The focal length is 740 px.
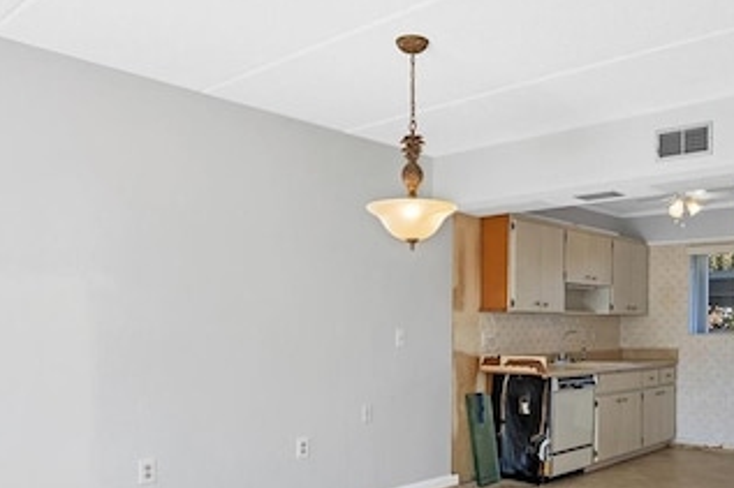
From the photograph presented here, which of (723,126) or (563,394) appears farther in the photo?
(563,394)

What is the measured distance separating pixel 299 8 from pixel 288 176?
1.62 m

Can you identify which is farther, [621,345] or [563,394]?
[621,345]

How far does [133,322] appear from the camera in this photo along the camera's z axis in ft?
12.9

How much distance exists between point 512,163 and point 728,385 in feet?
12.4

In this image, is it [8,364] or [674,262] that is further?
[674,262]

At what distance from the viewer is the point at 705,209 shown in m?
7.16

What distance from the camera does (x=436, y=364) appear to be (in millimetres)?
5424

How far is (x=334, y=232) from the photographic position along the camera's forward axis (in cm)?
487

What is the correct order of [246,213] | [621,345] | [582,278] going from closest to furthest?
[246,213], [582,278], [621,345]

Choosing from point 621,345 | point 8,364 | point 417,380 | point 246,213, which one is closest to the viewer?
point 8,364

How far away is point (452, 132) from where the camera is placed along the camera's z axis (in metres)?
4.87

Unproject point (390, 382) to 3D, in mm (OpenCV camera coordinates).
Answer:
(169, 975, 5080)

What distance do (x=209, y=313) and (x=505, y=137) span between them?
222cm

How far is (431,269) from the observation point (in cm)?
547

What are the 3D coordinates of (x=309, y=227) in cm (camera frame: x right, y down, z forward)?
(-34, -9, 474)

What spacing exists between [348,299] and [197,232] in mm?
1118

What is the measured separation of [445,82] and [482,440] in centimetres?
290

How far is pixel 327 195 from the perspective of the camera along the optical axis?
16.0ft

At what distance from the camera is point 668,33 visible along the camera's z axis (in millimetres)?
3143

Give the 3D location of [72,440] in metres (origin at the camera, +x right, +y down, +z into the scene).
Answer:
(-1.40, 0.96, 3.67)

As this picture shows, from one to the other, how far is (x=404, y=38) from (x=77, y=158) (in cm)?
170

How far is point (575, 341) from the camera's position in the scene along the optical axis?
7.08 meters
